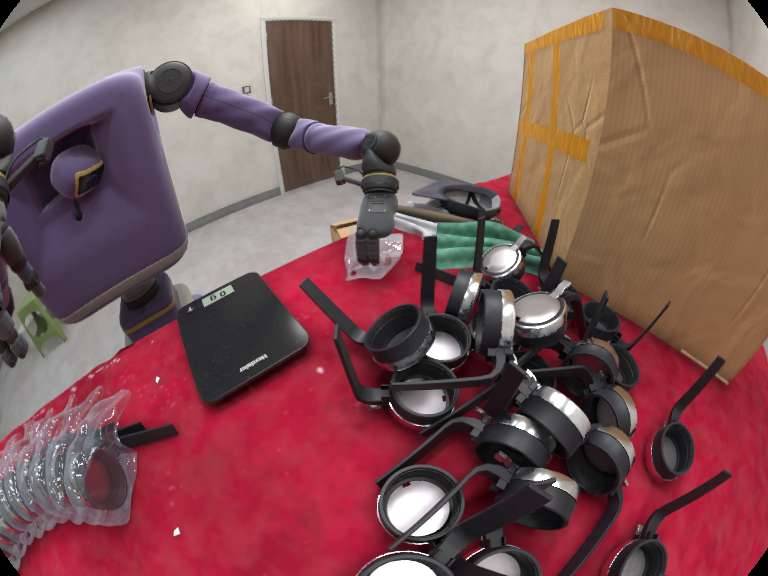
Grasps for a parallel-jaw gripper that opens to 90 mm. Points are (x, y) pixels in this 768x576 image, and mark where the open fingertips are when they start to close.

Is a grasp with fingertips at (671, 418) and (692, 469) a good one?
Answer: No

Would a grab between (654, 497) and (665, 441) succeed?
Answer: No

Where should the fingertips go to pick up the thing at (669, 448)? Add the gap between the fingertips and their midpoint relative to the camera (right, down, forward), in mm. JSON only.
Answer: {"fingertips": [[654, 427], [673, 484]], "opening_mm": 90, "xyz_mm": [358, 214, 177]}

